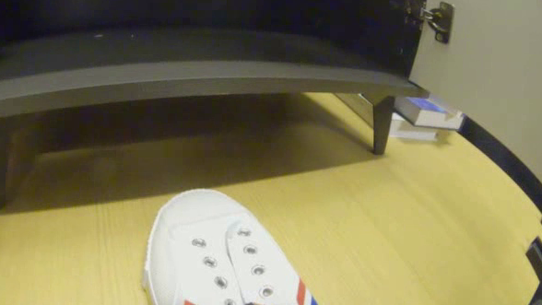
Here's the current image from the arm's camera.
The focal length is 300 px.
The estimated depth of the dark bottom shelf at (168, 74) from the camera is 18.8 cm.
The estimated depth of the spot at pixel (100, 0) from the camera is 30.4 cm.
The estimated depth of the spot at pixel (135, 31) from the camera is 30.5 cm.
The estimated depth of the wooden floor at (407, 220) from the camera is 31.1 cm.
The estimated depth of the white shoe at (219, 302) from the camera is 14.4 cm.
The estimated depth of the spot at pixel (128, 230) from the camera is 21.3 cm.
